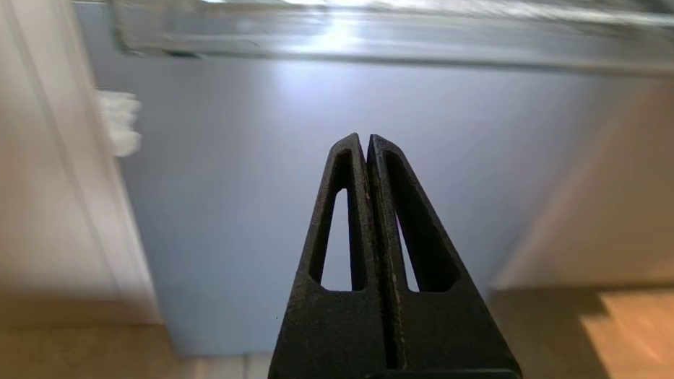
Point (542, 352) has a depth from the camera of 107 cm.
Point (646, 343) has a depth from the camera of 111 cm.
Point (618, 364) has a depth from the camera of 107 cm.
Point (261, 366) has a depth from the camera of 98 cm.
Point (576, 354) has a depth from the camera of 108 cm.
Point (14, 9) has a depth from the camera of 47 cm.
